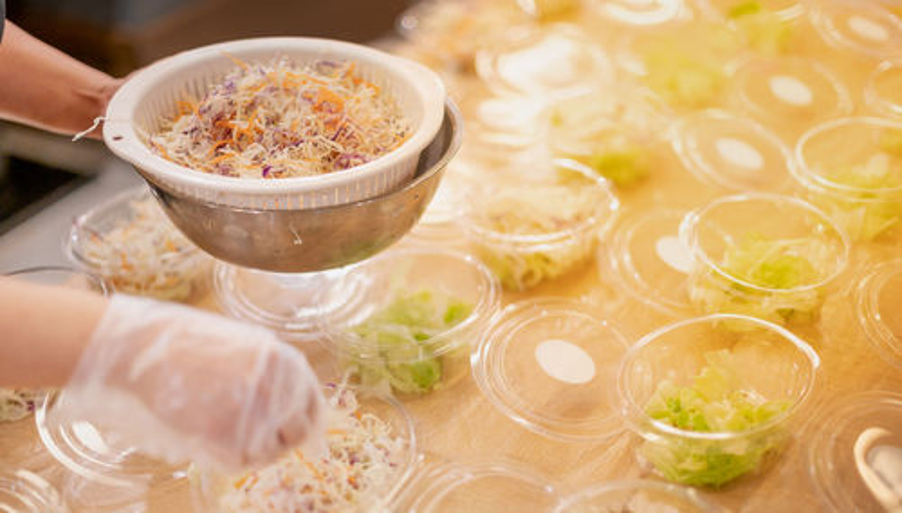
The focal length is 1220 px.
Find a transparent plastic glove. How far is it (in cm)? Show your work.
Pixel: (195, 387)
Edges: (80, 360), (323, 416)
Size in pixels = sqrt((323 - 80)**2 + (416 - 360)**2) = 249 px
Actual size ~ 14.7 cm
Depth = focal length * actual size / size in pixels = 1220 * 14.7 / 249 = 72.0 cm
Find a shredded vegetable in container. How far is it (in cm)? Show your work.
Pixel: (284, 121)
Edges: (150, 138), (399, 112)
Size in pixels = sqrt((399 - 150)**2 + (138 - 112)**2) = 250 px
Actual size ~ 18.2 cm
Depth = focal length * actual size / size in pixels = 1220 * 18.2 / 250 = 88.8 cm
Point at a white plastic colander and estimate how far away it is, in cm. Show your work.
Pixel: (269, 194)
Edges: (107, 121), (439, 121)
Size in pixels = 439 - 107 = 332 px
Actual size ~ 23.8 cm
Depth = focal length * actual size / size in pixels = 1220 * 23.8 / 332 = 87.5 cm
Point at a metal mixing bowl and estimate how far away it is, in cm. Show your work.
Pixel: (312, 224)
Edges: (197, 242), (435, 188)
Size in pixels = sqrt((435 - 197)**2 + (242 - 188)**2) = 244 px
Actual size ~ 17.1 cm
Depth = focal length * actual size / size in pixels = 1220 * 17.1 / 244 = 85.5 cm
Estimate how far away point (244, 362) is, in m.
0.717
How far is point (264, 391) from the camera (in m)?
0.720
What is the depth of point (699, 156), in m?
1.142
